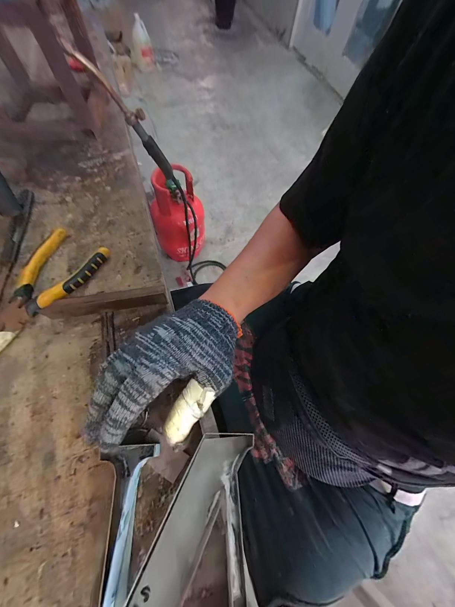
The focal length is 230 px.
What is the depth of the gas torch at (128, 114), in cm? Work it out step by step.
Edge pixels: (61, 37), (176, 187)
Real size ≈ 38.0 cm
Size in pixels = √((176 - 61)² + (187 - 37)²) = 189 px
Distance from the camera = focal length × real size / size in pixels = 230 × 38.0 / 189 = 46.2 cm
